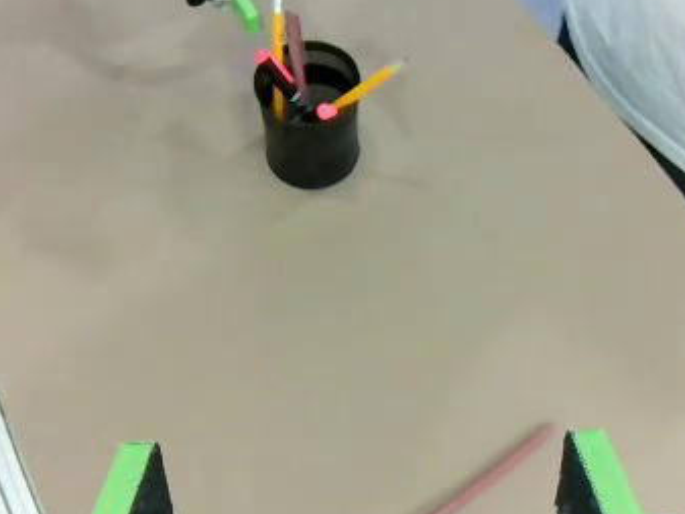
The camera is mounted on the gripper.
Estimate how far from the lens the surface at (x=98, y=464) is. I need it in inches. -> 20.9 inches or so.
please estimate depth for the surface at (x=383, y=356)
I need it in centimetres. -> 56.6 centimetres, roughly.
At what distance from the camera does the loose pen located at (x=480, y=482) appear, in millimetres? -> About 520 millimetres from the camera.
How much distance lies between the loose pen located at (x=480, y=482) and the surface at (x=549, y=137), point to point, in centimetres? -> It's about 31.5 centimetres.
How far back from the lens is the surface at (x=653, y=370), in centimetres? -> I'd estimate 55.5 centimetres.
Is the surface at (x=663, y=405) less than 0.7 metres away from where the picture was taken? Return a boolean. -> True
